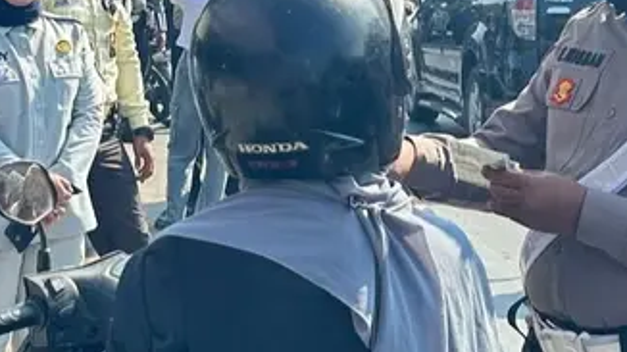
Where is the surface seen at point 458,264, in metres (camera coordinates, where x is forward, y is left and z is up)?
(1.80, -0.19, -0.12)

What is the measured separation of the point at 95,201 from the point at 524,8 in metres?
5.62

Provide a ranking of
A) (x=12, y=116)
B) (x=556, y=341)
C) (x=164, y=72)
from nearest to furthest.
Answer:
(x=556, y=341)
(x=12, y=116)
(x=164, y=72)

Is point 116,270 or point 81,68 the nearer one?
point 116,270

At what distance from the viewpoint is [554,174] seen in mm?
2531

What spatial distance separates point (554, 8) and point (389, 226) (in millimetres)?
8222

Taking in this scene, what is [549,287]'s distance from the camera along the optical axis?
2560 millimetres

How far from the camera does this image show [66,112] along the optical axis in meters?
4.11

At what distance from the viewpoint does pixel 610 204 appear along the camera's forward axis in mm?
2330

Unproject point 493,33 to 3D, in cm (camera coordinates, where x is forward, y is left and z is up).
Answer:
(1048, -139, 112)

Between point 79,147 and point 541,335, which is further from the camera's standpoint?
point 79,147

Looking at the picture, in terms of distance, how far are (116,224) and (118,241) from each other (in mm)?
70

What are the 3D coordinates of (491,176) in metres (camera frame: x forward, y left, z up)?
(2.36, -0.31, 0.00)

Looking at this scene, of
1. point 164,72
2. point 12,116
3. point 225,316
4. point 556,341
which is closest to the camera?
point 225,316

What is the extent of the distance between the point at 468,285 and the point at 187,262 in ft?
1.31

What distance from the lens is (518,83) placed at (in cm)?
1012

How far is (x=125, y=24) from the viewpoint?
5.74 metres

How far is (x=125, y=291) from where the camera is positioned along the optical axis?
165cm

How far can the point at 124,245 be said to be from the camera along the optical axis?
5005 mm

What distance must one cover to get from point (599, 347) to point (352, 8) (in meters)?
1.01

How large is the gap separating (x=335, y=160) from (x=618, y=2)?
1036mm

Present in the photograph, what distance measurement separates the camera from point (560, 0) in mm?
9697
